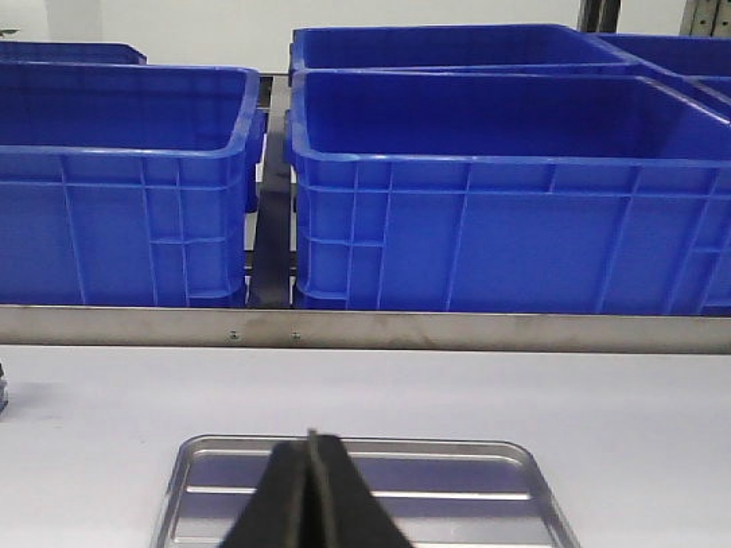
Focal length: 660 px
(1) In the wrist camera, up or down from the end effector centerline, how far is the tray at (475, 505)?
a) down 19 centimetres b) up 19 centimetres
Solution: a
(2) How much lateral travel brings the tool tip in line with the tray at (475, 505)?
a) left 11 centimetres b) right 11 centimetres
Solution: b
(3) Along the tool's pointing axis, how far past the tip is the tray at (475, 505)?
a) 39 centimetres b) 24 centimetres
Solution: b
